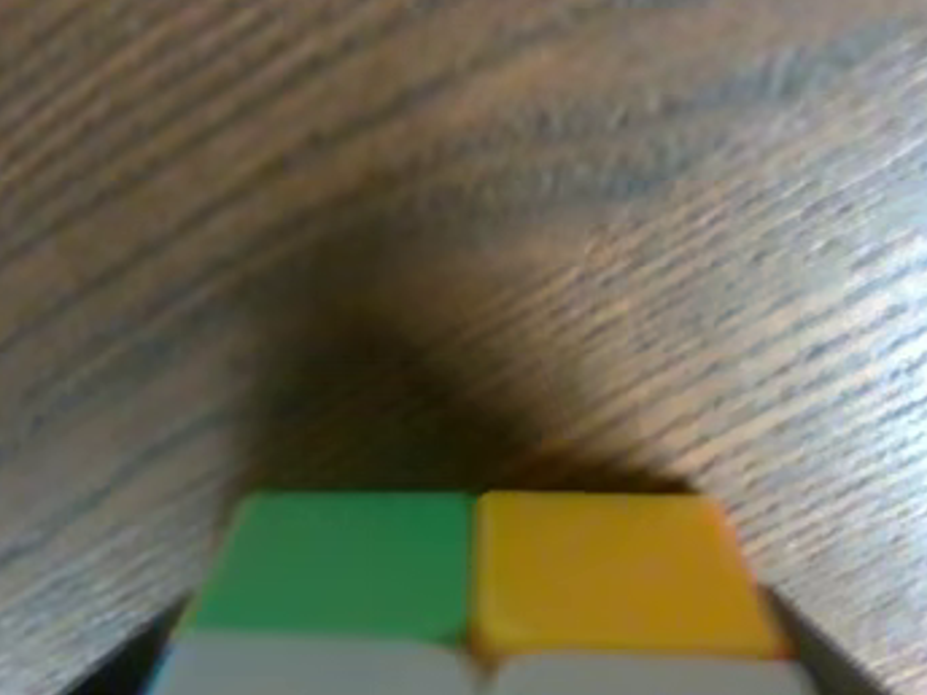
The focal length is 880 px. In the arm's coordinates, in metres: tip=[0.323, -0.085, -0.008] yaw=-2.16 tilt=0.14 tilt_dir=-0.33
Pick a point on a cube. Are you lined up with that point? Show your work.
Cube: pixel (607, 572)
Where the gripper would land: (447, 616)
Error right in the image ≈ 0.015 m
Error up in the image ≈ 0.016 m
Image right, in the arm's axes = (cos(yaw), sin(yaw)) = (cos(-2.16), sin(-2.16)) = (-0.556, -0.831)
Image up, in the arm's axes = (-sin(yaw), cos(yaw)) = (0.831, -0.556)
Move = error right × image right + error up × image up = 0.015 × (-0.556, -0.831) + 0.016 × (0.831, -0.556) = (0.005, -0.021) m
Target = tip + move = (0.323, -0.085) + (0.005, -0.021) = (0.328, -0.106) m
Length of the move = √(0.005² + (-0.021)²) = 0.022 m
Lined up (within 0.02 m)? 0.022 ≥ 0.02, so no
